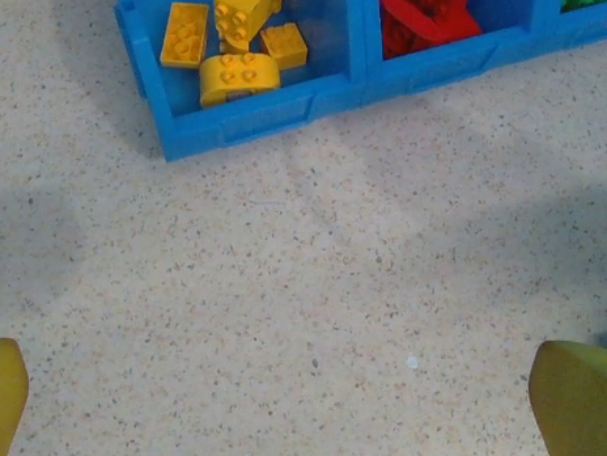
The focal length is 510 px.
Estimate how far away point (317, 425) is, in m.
0.312
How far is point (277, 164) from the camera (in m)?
0.396
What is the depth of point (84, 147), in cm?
39.6
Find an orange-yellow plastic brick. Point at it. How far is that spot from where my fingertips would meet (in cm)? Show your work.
Where the fingertips would meet: pixel (275, 368), depth ~ 9.3 cm
Orange-yellow plastic brick: pixel (185, 41), depth ~ 42.2 cm
Ahead = object depth - fingertip depth = 42.2 - 9.3 = 32.9 cm
Right of the fingertips ~ -7.0 cm
Down from the fingertips ~ -15.0 cm
Distance = sqrt(ahead**2 + right**2 + down**2) = sqrt(32.9**2 + (-7.0)**2 + (-15.0)**2) = 36.8 cm
